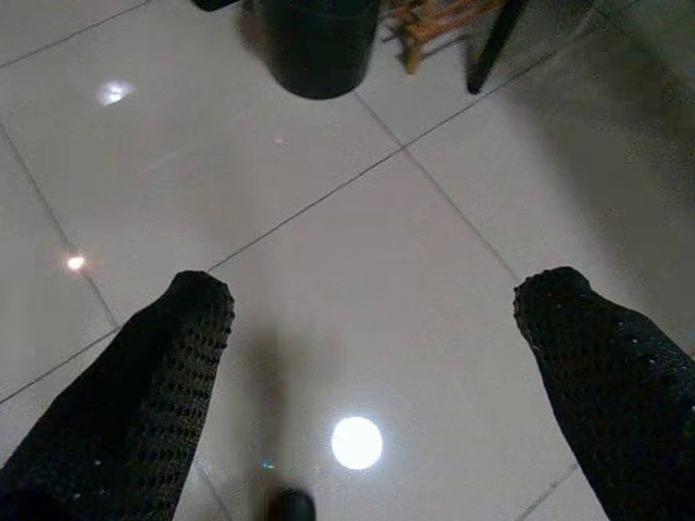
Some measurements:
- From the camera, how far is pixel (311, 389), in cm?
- 61.7cm
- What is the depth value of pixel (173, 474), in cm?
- 6.8cm
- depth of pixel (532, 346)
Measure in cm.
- 9.3cm
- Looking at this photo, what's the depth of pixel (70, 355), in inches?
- 23.8in
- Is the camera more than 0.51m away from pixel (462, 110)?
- Yep
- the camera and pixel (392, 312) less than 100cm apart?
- Yep
